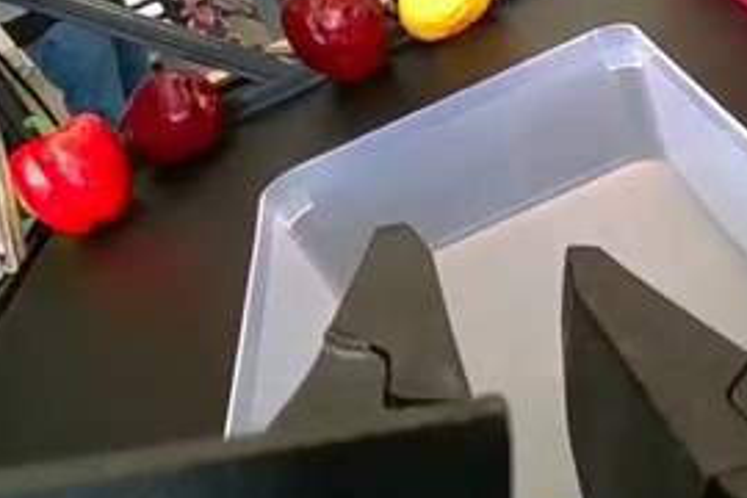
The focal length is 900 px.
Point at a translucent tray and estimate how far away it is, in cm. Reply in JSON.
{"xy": [585, 153], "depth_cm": 46.7}
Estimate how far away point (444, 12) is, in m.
0.740
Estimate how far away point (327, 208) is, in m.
0.467
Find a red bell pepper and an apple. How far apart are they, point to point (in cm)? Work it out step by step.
Red bell pepper: at (67, 167), depth ≈ 68.8 cm
Apple: at (333, 17), depth ≈ 73.1 cm
Gap across the image ≈ 23.1 cm
Depth gap = 73.1 − 68.8 = 4.3 cm
Straight-line distance = √(gap across the image² + depth gap²) = √(23.1² + 4.3²) = 23.5 cm
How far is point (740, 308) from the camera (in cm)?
33.8
